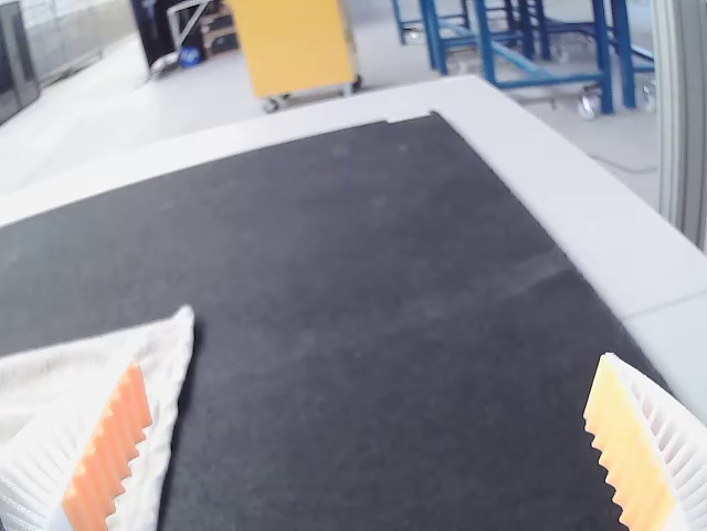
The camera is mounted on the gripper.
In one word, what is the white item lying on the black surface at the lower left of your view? Cloth
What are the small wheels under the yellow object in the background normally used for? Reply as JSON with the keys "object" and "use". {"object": "wheels", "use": "rolling something heavy or bulky across the floor"}
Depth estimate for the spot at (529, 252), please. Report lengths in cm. 50.6 cm
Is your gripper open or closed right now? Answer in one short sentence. My gripper is open, with its fingers wide apart.
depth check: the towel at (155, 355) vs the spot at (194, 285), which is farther The spot at (194, 285)
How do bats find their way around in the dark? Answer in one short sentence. Most bats make high-pitched calls and listen for the echoes.
